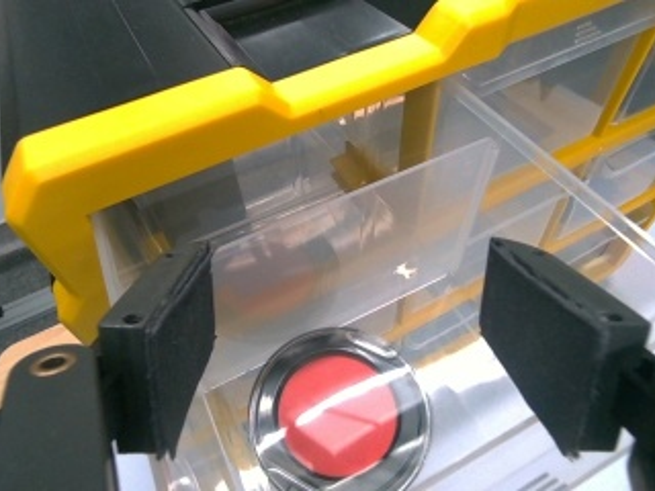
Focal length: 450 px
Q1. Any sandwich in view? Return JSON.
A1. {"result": false}

Q2. What is the depth value of pixel <574, 377>, in inches? Return JSON.
A2. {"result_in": 2.9}

Q3. Which is nearest the camera out of pixel <31, 107> and the red disc? Return JSON.
A3. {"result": "pixel <31, 107>"}

Q4. I wonder if pixel <635, 103> is further away from the camera than pixel <428, 236>. Return JSON.
A4. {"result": true}

